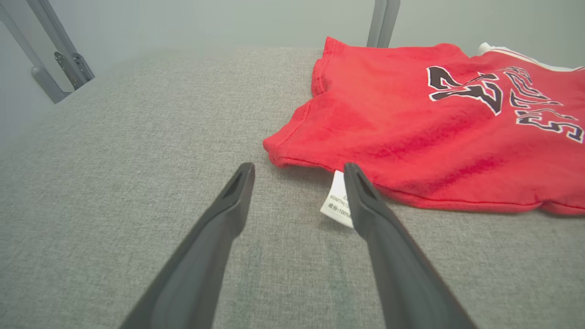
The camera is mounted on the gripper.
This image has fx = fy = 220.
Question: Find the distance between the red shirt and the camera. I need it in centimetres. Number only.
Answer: 18.6

